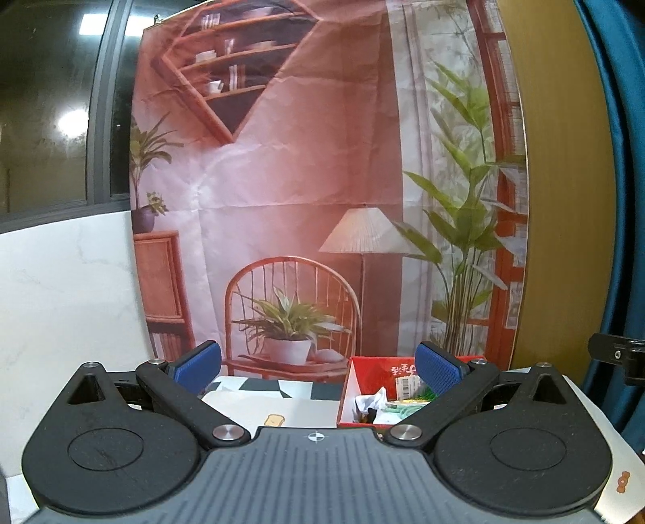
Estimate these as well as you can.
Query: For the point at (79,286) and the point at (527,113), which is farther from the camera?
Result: The point at (79,286)
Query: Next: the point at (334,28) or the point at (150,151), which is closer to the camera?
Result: The point at (334,28)
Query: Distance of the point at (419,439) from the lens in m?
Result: 0.057 metres
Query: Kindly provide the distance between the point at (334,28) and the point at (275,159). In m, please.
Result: 0.434 metres
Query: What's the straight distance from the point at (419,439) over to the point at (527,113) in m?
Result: 0.958 metres
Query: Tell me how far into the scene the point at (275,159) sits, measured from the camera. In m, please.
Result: 0.769 metres
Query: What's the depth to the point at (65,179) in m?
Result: 0.878 metres
